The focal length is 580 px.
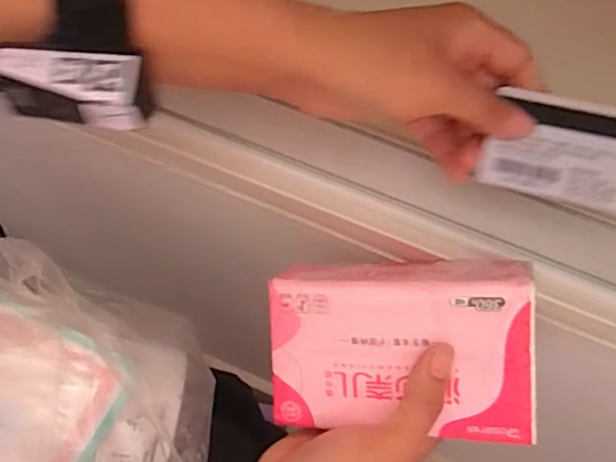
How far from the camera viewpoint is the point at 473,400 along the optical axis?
0.30m

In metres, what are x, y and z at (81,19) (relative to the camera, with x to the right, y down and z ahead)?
(-0.105, -0.098, 0.276)

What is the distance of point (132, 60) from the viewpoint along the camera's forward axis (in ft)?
0.87

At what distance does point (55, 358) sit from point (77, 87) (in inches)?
5.97

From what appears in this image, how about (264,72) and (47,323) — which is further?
(47,323)

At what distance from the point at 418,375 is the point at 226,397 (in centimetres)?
18.3

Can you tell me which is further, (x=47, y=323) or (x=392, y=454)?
(x=47, y=323)

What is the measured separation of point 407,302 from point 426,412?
0.06 meters

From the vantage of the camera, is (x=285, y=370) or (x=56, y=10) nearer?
(x=56, y=10)

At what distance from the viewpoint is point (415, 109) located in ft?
0.98

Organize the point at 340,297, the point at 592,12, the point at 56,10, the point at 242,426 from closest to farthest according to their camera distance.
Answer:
the point at 56,10
the point at 340,297
the point at 242,426
the point at 592,12

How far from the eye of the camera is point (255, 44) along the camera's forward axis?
0.29 meters

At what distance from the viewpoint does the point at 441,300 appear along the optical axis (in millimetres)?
297

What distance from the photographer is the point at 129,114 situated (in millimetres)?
267

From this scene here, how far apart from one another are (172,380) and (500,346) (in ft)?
0.64

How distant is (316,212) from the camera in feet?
1.22

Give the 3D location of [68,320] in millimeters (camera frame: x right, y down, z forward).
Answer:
(-137, 52, 332)

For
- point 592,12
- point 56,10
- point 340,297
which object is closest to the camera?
point 56,10

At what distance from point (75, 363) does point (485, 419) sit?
0.22 m

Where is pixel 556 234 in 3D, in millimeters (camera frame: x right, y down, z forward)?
(157, 2, 368)

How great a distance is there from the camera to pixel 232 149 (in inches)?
15.13

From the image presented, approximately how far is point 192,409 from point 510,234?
22.5cm

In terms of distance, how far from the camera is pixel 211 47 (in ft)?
0.93
